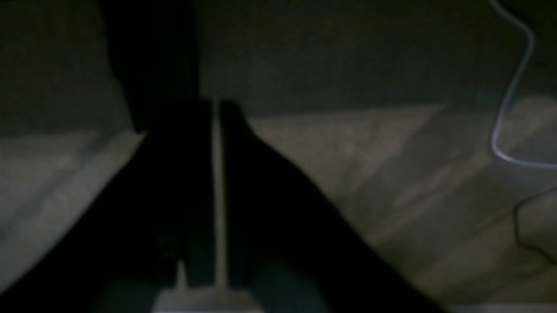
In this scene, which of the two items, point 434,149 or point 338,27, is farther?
point 434,149

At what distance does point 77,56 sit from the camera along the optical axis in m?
0.589

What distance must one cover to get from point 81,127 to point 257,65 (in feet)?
0.993

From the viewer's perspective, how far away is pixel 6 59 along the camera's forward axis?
0.576 meters

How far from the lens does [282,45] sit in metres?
0.600

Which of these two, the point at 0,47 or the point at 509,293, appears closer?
the point at 0,47

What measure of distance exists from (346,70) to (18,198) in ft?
2.042

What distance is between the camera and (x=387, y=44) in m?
0.620

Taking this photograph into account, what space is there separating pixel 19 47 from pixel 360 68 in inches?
18.58

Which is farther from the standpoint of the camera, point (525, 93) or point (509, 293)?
point (509, 293)

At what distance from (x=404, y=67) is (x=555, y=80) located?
0.222m

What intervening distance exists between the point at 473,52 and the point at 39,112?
63.5cm

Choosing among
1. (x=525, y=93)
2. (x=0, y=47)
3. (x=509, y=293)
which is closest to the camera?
(x=0, y=47)

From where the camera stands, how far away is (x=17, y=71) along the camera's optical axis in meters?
0.592

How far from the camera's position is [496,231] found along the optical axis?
93.2 cm

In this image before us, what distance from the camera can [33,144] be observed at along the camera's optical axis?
27.06 inches

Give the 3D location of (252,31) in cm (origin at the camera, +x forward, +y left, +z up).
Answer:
(58.0, 3.6, 16.3)

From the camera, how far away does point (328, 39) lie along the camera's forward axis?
60.4 centimetres

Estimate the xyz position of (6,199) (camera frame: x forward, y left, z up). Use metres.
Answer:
(0.766, 0.510, -0.081)

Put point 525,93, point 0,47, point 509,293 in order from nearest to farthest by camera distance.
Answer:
point 0,47
point 525,93
point 509,293

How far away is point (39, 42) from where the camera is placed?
0.566m

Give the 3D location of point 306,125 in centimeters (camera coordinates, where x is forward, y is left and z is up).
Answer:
(69.8, -4.0, 4.7)

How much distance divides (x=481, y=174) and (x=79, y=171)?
0.696 m
